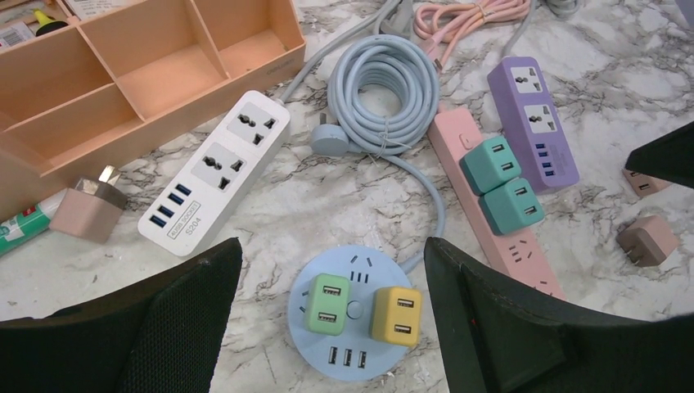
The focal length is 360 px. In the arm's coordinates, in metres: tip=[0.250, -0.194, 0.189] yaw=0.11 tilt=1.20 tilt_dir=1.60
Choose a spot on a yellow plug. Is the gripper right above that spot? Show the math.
Yellow plug: pixel (396, 318)
Going straight down, the gripper lands at: (302, 280)
Offset right in the picture ≈ 0.063 m
Offset up in the picture ≈ -0.030 m
Picture right, in the arm's axes = (cos(yaw), sin(yaw)) = (cos(0.11), sin(0.11)) = (0.994, 0.110)
Picture up, in the arm's axes = (-sin(yaw), cos(yaw)) = (-0.110, 0.994)
Move = offset right · picture right + offset up · picture up = 0.063 · (0.994, 0.110) + (-0.030) · (-0.110, 0.994) = (0.066, -0.023) m
Goal = tip + move = (0.250, -0.194) + (0.066, -0.023) = (0.316, -0.217) m
Length of the move = √(0.066² + (-0.023)²) = 0.070 m
Lined up (within 0.02 m)? 0.070 ≥ 0.02, so no
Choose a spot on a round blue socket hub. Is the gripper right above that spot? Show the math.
Round blue socket hub: pixel (353, 358)
Going straight down, the gripper lands at: (302, 280)
Offset right in the picture ≈ 0.042 m
Offset up in the picture ≈ -0.060 m
Picture right, in the arm's axes = (cos(yaw), sin(yaw)) = (cos(0.11), sin(0.11)) = (0.994, 0.110)
Picture up, in the arm's axes = (-sin(yaw), cos(yaw)) = (-0.110, 0.994)
Move = offset right · picture right + offset up · picture up = 0.042 · (0.994, 0.110) + (-0.060) · (-0.110, 0.994) = (0.048, -0.055) m
Goal = tip + move = (0.250, -0.194) + (0.048, -0.055) = (0.298, -0.249) m
Length of the move = √(0.048² + (-0.055)²) = 0.073 m
Lined up (within 0.02 m)? 0.073 ≥ 0.02, so no
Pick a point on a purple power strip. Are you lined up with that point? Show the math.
Purple power strip: pixel (534, 131)
Going straight down, the gripper lands at: (302, 280)
Offset right in the picture ≈ 0.243 m
Offset up in the picture ≈ 0.159 m
Picture right, in the arm's axes = (cos(yaw), sin(yaw)) = (cos(0.11), sin(0.11)) = (0.994, 0.110)
Picture up, in the arm's axes = (-sin(yaw), cos(yaw)) = (-0.110, 0.994)
Move = offset right · picture right + offset up · picture up = 0.243 · (0.994, 0.110) + 0.159 · (-0.110, 0.994) = (0.224, 0.185) m
Goal = tip + move = (0.250, -0.194) + (0.224, 0.185) = (0.474, -0.009) m
Length of the move = √(0.224² + 0.185²) = 0.291 m
Lined up (within 0.02 m)? 0.291 ≥ 0.02, so no
